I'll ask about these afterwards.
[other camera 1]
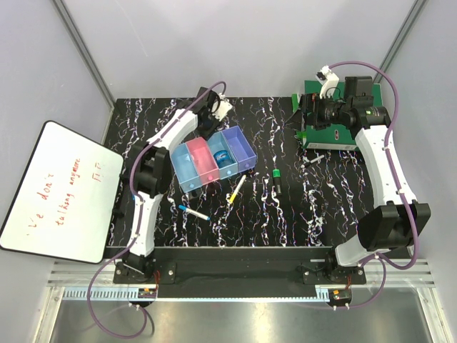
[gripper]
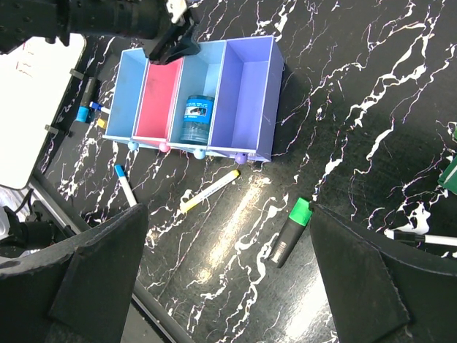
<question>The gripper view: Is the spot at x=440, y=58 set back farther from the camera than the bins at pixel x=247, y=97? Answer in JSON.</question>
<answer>{"answer": false}</answer>
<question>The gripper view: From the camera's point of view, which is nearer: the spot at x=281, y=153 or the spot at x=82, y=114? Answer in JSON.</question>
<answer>{"answer": "spot at x=281, y=153"}</answer>
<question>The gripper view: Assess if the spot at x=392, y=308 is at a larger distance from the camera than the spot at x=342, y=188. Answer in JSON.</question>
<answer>{"answer": false}</answer>
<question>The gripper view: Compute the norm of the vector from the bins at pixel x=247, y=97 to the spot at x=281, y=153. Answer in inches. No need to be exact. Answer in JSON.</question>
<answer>{"answer_in": 4}</answer>
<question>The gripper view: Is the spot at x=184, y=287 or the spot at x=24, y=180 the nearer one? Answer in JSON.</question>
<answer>{"answer": "spot at x=184, y=287"}</answer>
